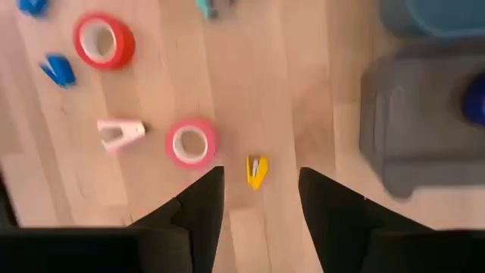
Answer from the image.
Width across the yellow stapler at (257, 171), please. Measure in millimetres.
Somewhere near 26 millimetres.
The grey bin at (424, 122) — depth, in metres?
About 0.280 metres from the camera.
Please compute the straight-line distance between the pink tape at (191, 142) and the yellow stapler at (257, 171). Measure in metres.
That's roughly 0.092 metres.
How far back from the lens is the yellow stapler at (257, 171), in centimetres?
About 30.8 centimetres from the camera.
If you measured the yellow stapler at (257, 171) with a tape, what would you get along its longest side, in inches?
I'd put the yellow stapler at (257, 171) at 1.7 inches.
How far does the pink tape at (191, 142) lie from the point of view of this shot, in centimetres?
Roughly 31.8 centimetres from the viewpoint.
